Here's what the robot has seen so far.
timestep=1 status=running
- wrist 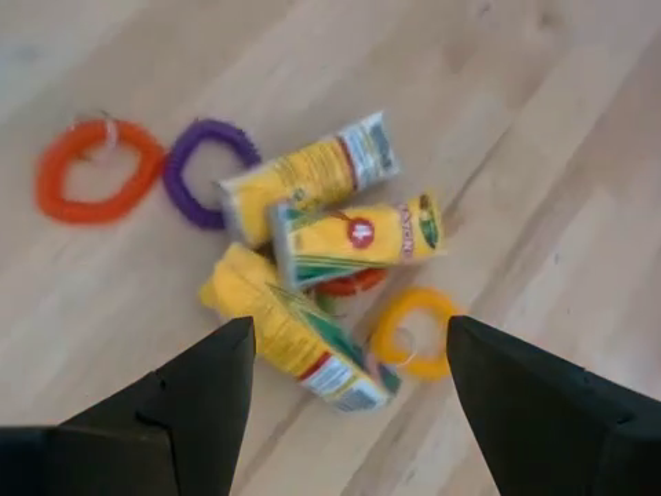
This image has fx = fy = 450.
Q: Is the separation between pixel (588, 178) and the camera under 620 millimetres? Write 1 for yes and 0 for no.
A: 1
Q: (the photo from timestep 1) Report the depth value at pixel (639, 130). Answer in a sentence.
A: Judging by eye, pixel (639, 130) is 326 millimetres from the camera.
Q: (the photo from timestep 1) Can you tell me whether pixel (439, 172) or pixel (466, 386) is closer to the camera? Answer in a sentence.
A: Weighing pixel (439, 172) against pixel (466, 386) for camera distance, the nearer is pixel (466, 386).
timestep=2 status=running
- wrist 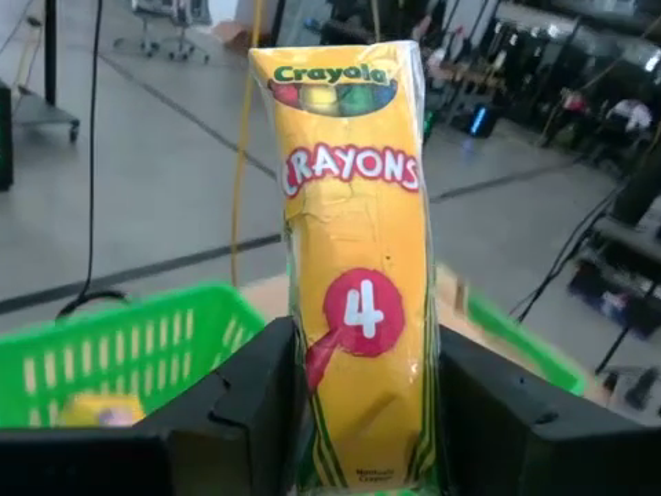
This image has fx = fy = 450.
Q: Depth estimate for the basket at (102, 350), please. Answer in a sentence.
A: In this image, the depth of the basket at (102, 350) is roughly 190 millimetres.
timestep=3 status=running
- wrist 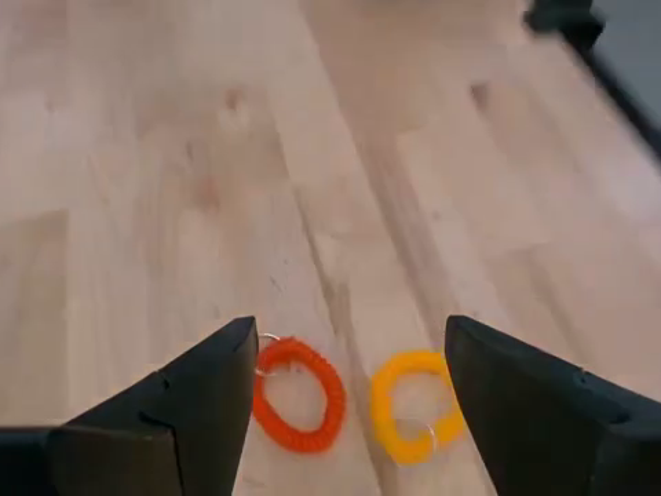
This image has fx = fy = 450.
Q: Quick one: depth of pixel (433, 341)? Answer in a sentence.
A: The distance between the lens and pixel (433, 341) is 236 millimetres.
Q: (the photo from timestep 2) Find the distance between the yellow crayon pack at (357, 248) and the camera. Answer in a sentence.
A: The yellow crayon pack at (357, 248) is at a depth of 81 millimetres.
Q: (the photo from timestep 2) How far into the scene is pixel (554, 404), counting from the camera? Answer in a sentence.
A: Pixel (554, 404) appears at a camera distance of 64 millimetres.
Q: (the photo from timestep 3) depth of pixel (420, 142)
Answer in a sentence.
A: Along the camera's viewing axis, pixel (420, 142) is 301 millimetres out.
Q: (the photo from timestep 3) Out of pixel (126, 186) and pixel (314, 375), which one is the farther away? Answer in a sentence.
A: Comparing pixel (126, 186) with pixel (314, 375), the object at greater depth is pixel (126, 186).
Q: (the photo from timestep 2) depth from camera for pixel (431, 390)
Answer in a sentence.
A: Judging by eye, pixel (431, 390) is 81 millimetres from the camera.
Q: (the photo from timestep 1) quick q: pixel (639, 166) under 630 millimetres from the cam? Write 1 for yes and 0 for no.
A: 1
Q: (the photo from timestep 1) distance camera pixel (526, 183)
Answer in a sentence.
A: Measured from the camera, pixel (526, 183) is 283 millimetres away.
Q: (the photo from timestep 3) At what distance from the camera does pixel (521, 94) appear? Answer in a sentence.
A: Pixel (521, 94) sits 326 millimetres from the camera.
